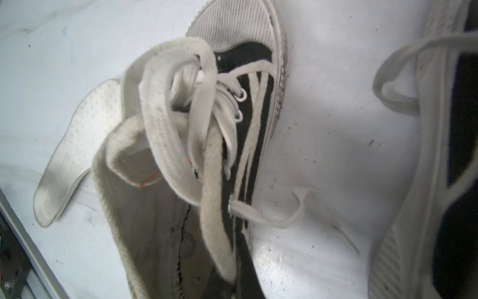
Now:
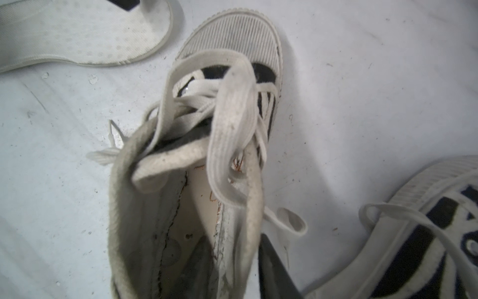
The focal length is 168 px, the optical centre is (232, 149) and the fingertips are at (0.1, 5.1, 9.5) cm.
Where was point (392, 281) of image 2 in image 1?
[462, 147]
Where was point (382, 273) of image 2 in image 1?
[447, 149]
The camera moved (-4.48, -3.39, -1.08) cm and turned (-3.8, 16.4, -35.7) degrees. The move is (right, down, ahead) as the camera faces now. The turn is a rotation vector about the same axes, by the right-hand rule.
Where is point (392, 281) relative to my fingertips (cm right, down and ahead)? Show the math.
Match in image 1: (462, 147)
Lens distortion: small
Without the rotation = (462, 147) rotated by (3.8, -16.4, 35.7) degrees = (335, 226)
Parallax in x = 335 − 392 = -57 px
Pixels from centre = 335 − 232 = 103 px
Depth = (focal length × move right − pixels from centre × move ahead) ÷ parallax = (168 × (-4.48) − 103 × (-1.08)) ÷ (-57) = (-752.64 − (-111.24)) ÷ (-57) = -641.4 ÷ (-57) = 11.3 cm
Right of the camera ≈ 10.8 cm
Down from the camera ≈ 8.3 cm
From the fingertips = (right, down, depth) − fingertips = (10.8, 8.3, 11.3) − (0.1, 5.1, 9.5) = (10.7, 3.2, 1.8) cm
Would closing now pinch that exact spot? no
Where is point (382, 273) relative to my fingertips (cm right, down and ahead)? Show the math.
Match in image 1: (447, 149)
Lens distortion: small
Without the rotation = (447, 149) rotated by (3.8, -16.4, 35.7) degrees = (327, 222)
Parallax in x = 327 − 382 = -55 px
Pixels from centre = 327 − 232 = 95 px
Depth = (focal length × move right − pixels from centre × move ahead) ÷ parallax = (168 × (-4.48) − 95 × (-1.08)) ÷ (-55) = (-752.64 − (-102.6)) ÷ (-55) = -650.04 ÷ (-55) = 11.8 cm
Right of the camera ≈ 10.6 cm
Down from the camera ≈ 8.2 cm
From the fingertips = (right, down, depth) − fingertips = (10.6, 8.2, 11.8) − (0.1, 5.1, 9.5) = (10.5, 3.1, 2.3) cm
Would closing now pinch that exact spot? no
